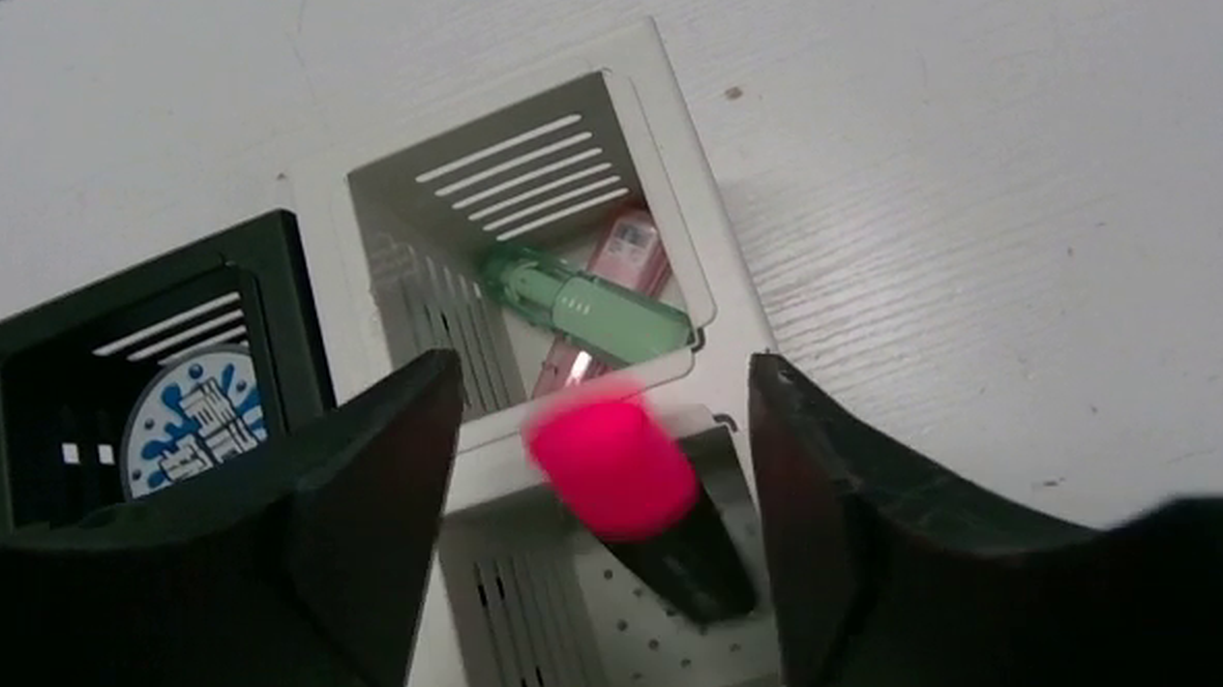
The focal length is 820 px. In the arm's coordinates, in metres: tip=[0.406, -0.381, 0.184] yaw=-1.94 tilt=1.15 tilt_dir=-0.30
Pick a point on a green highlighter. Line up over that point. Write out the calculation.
Green highlighter: at (615, 323)
Where the gripper would land: (633, 395)
Offset right in the picture: about -0.018 m
Offset up in the picture: about 0.034 m
Picture right, in the arm's axes = (cos(yaw), sin(yaw)) = (cos(-1.94), sin(-1.94)) = (-0.361, -0.933)
Picture up, in the arm's axes = (-sin(yaw), cos(yaw)) = (0.933, -0.361)
Move = offset right * picture right + offset up * picture up = -0.018 * (-0.361, -0.933) + 0.034 * (0.933, -0.361) = (0.038, 0.005) m
New position = tip + move = (0.406, -0.381) + (0.038, 0.005) = (0.444, -0.376) m
Distance to move = sqrt(0.038^2 + 0.005^2) = 0.038 m
Already lined up (within 0.02 m)? 0.038 >= 0.02, so no
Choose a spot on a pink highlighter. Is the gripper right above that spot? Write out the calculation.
Pink highlighter: at (615, 468)
Where the gripper would land: (633, 395)
Offset right in the picture: about -0.001 m
Offset up in the picture: about -0.017 m
Picture right, in the arm's axes = (cos(yaw), sin(yaw)) = (cos(-1.94), sin(-1.94)) = (-0.361, -0.933)
Picture up, in the arm's axes = (-sin(yaw), cos(yaw)) = (0.933, -0.361)
Move = offset right * picture right + offset up * picture up = -0.001 * (-0.361, -0.933) + (-0.017) * (0.933, -0.361) = (-0.016, 0.007) m
New position = tip + move = (0.406, -0.381) + (-0.016, 0.007) = (0.390, -0.374) m
Distance to move = sqrt((-0.016)^2 + 0.007^2) = 0.017 m
Lined up (within 0.02 m)? 0.017 < 0.02, so yes
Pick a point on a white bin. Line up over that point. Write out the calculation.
White bin: at (551, 663)
Where the gripper would land: (633, 395)
Offset right in the picture: about -0.033 m
Offset up in the picture: about -0.069 m
Picture right, in the arm's axes = (cos(yaw), sin(yaw)) = (cos(-1.94), sin(-1.94)) = (-0.361, -0.933)
Picture up, in the arm's axes = (-sin(yaw), cos(yaw)) = (0.933, -0.361)
Move = offset right * picture right + offset up * picture up = -0.033 * (-0.361, -0.933) + (-0.069) * (0.933, -0.361) = (-0.052, 0.056) m
New position = tip + move = (0.406, -0.381) + (-0.052, 0.056) = (0.354, -0.325) m
Distance to move = sqrt((-0.052)^2 + 0.056^2) = 0.076 m
Already lined up (within 0.02 m)? 0.076 >= 0.02, so no
